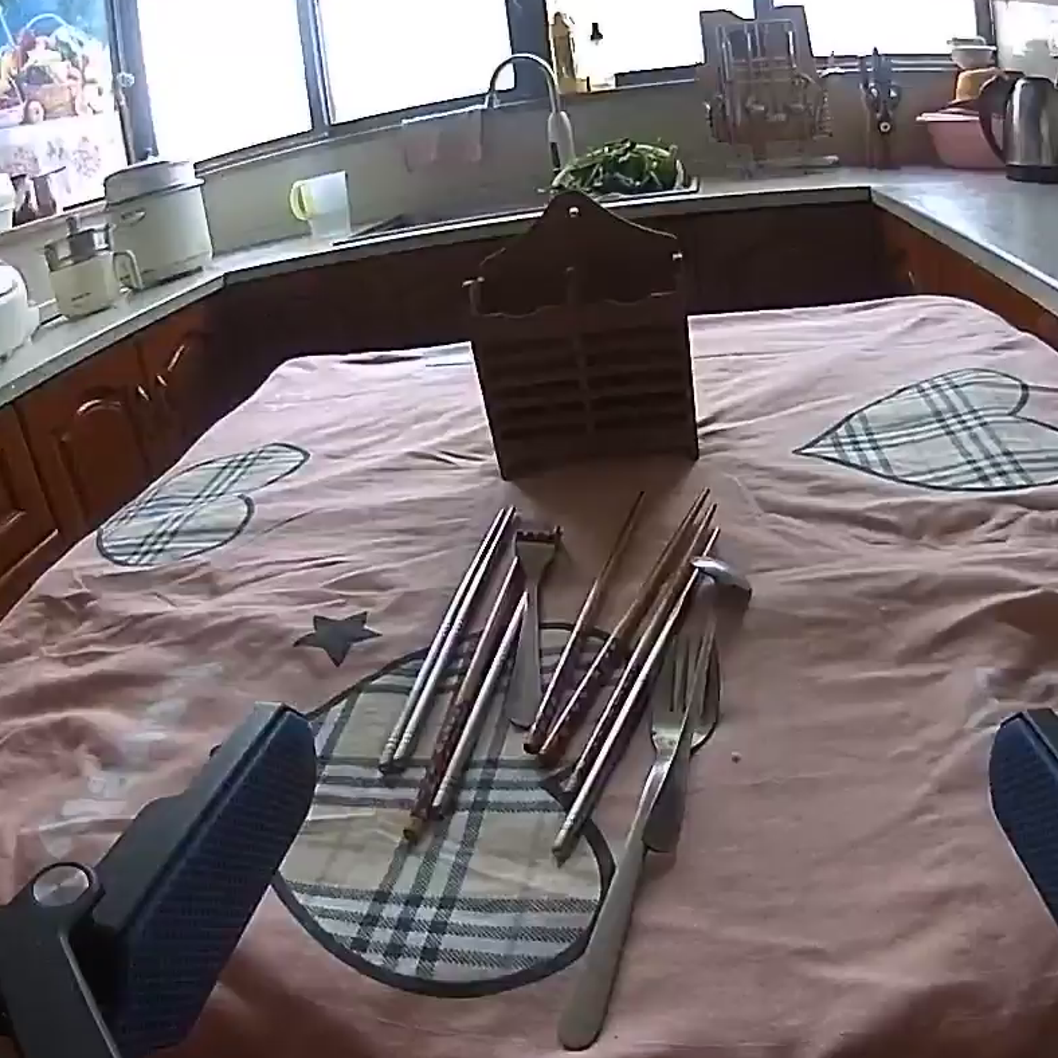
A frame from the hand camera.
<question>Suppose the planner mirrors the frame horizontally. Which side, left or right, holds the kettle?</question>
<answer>left</answer>
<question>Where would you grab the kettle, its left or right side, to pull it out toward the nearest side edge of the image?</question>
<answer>right</answer>
